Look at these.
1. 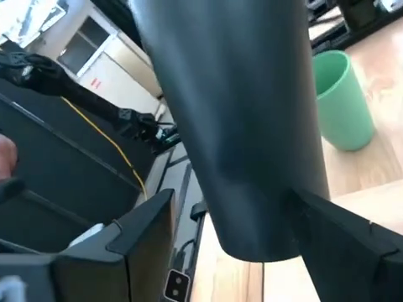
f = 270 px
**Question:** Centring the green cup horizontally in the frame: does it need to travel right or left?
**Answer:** left

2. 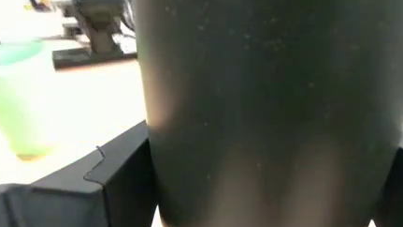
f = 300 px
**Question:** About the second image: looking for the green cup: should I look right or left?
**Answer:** left

